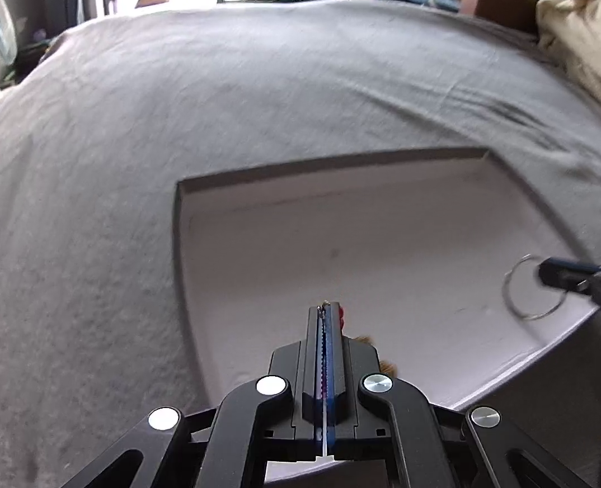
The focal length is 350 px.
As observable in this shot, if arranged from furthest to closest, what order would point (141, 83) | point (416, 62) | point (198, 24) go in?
point (198, 24), point (416, 62), point (141, 83)

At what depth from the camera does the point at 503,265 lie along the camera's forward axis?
24.4 centimetres

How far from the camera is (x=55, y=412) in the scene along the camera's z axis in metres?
0.14

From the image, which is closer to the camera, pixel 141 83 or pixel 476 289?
pixel 476 289

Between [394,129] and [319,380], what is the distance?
0.34 m

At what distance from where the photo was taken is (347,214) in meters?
0.27

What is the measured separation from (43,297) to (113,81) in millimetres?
350

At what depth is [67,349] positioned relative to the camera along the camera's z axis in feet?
0.56

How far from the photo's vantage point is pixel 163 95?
1.227ft

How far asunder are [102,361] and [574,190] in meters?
0.50

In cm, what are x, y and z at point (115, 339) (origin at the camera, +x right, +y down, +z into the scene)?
(-11.2, 5.8, 18.2)

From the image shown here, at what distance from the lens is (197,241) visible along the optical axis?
0.765 feet

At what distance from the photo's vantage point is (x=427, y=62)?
0.54 metres

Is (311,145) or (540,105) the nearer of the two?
(311,145)

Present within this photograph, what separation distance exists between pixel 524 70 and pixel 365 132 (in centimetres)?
69.1

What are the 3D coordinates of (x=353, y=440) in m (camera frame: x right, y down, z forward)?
(0.011, 0.045, 0.069)

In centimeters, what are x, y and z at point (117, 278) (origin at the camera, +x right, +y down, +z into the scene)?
(-12.4, 2.4, 20.9)

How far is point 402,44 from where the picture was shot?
1.966ft

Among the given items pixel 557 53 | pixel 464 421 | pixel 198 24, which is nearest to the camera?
pixel 464 421

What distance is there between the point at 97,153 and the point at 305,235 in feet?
0.75

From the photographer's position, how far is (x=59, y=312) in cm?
18.5

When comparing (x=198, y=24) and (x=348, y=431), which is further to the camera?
(x=198, y=24)

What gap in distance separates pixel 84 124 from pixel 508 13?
1268 mm
